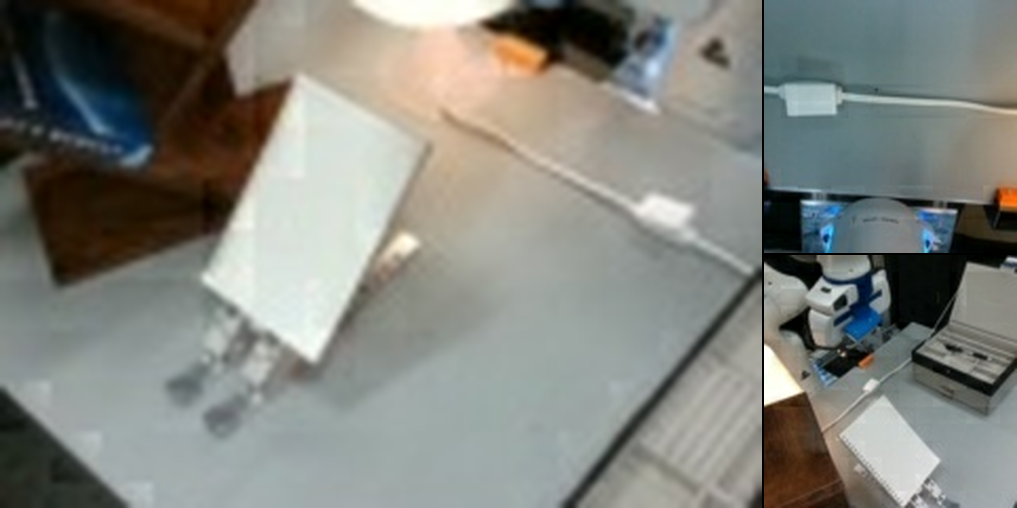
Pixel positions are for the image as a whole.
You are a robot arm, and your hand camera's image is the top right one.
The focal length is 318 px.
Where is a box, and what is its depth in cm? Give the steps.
Location: (811, 97)
Edges: (781, 99), (840, 99)
Span in pixels = 840 - 781 = 59 px
True span ≈ 5.2 cm
Depth = focal length · true span / span in pixels = 318 · 5.2 / 59 = 28.0 cm
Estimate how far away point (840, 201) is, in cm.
51.3
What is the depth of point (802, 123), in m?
0.332
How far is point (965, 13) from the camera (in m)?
0.287
